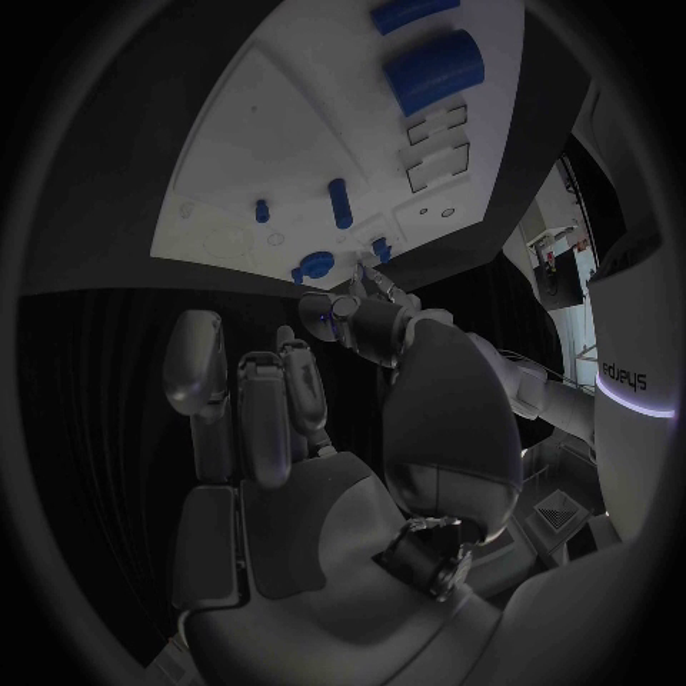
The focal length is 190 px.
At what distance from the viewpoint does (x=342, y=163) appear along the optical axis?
0.142 meters

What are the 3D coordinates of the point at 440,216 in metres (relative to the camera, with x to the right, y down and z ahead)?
(0.171, -0.166, 0.268)

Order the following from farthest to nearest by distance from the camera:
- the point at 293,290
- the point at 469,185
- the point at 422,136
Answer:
the point at 293,290, the point at 469,185, the point at 422,136

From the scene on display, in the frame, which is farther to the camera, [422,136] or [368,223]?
[368,223]

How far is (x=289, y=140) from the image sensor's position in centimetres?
11.0

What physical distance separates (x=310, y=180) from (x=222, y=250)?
0.148 m

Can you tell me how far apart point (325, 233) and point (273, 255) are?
0.084m

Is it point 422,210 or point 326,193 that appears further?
point 422,210

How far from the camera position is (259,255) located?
26.2 centimetres

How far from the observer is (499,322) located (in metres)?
1.278

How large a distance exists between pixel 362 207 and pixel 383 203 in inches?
1.18

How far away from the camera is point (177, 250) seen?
18.1cm

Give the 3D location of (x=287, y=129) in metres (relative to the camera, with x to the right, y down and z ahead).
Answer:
(-0.035, -0.120, 0.101)

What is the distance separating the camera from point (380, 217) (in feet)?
0.837

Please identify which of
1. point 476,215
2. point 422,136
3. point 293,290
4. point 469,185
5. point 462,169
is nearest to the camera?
point 422,136

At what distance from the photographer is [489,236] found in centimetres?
38.7

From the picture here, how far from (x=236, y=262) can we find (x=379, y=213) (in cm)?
21.6

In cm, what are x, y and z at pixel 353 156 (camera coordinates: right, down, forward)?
(1.5, -13.9, 14.8)

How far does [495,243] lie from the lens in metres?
0.439

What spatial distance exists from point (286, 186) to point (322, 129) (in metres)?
0.056

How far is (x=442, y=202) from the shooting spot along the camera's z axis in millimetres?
228

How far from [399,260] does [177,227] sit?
1.473 feet

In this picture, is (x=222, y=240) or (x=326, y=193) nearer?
(x=326, y=193)
